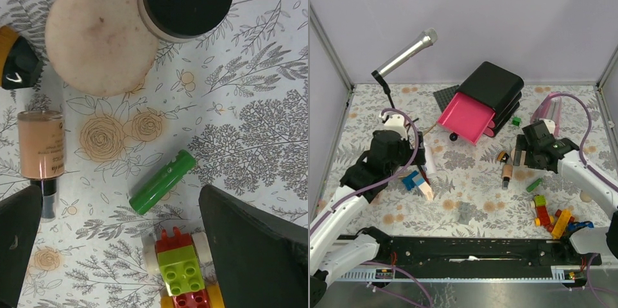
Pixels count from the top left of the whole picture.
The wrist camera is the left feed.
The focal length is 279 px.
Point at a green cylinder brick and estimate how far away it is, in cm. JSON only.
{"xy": [163, 181], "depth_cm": 23.9}
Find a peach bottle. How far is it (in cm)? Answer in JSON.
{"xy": [41, 143], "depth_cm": 21.5}
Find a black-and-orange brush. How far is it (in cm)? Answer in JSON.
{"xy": [13, 64], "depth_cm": 21.0}
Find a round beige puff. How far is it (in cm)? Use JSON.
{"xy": [100, 45], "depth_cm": 21.4}
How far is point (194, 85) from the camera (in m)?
0.232
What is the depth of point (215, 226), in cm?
12.4
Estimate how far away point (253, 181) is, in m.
0.253
